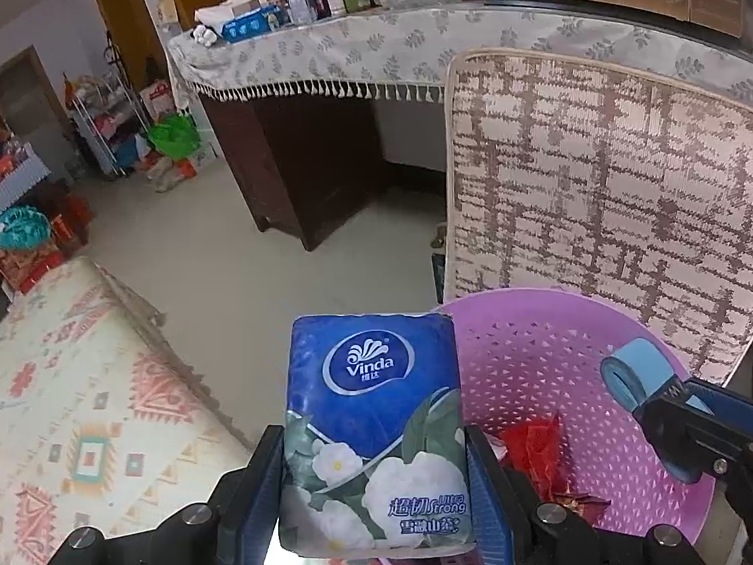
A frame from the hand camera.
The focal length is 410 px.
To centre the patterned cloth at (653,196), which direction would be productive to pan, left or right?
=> right
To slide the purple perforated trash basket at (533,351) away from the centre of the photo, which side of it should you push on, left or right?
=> left
